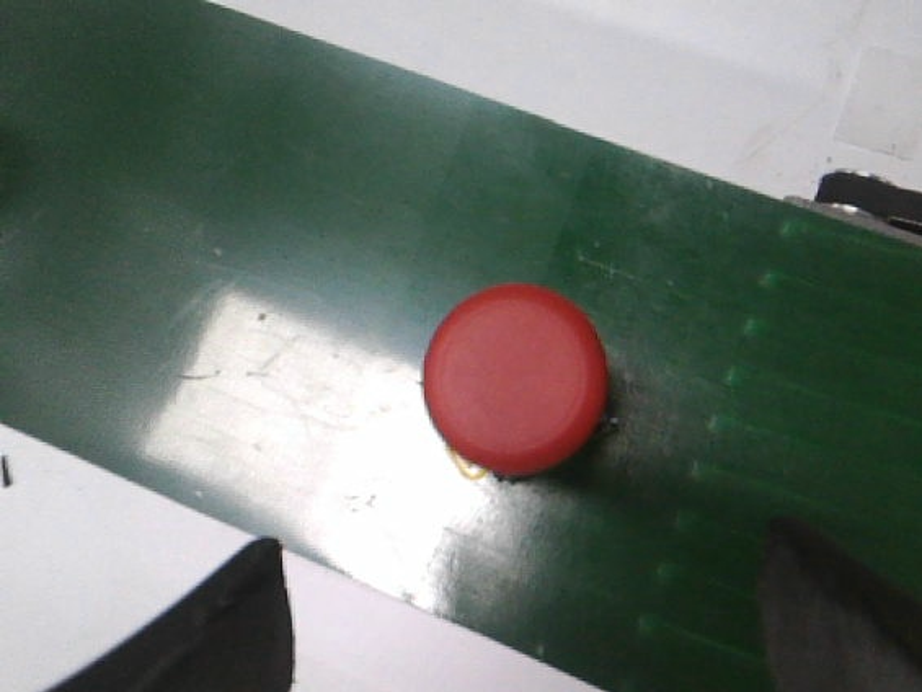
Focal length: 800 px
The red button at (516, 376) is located 5.5 centimetres from the end effector's fingertips.
